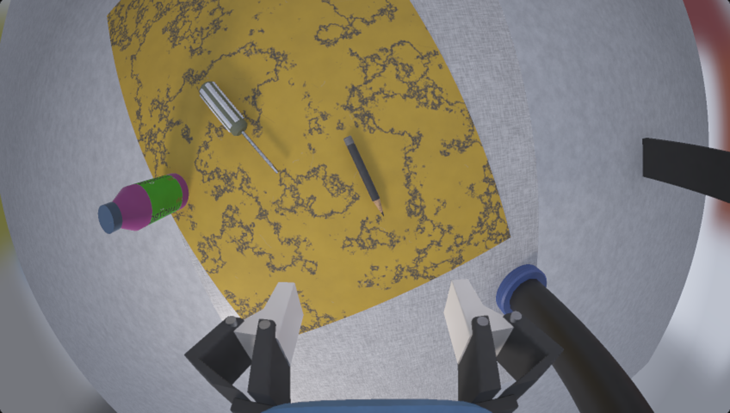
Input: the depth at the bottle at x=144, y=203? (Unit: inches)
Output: 8.0 in.
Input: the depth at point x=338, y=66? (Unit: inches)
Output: 10.3 in.
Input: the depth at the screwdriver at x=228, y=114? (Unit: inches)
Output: 9.8 in.
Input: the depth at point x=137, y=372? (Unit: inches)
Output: 53.8 in.
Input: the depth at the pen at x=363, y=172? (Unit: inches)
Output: 11.2 in.
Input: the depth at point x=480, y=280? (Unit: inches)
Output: 13.5 in.
